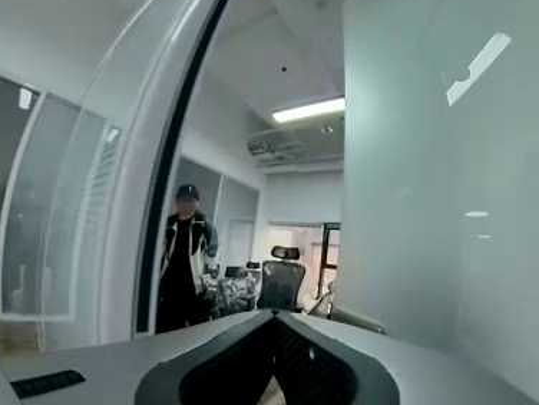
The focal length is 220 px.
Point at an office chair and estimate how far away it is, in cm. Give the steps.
Location: (280, 282)
Edges: (262, 276), (301, 281)
Size in pixels = √((301 - 262)² + (281 - 276)²) = 39 px
Real size ≈ 44.2 cm
Depth = focal length · real size / size in pixels = 220 · 44.2 / 39 = 249.3 cm
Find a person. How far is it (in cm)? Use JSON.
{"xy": [182, 260], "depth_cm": 163.2}
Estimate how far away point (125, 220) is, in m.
0.26
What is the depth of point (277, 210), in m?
4.45
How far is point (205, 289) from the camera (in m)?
1.60
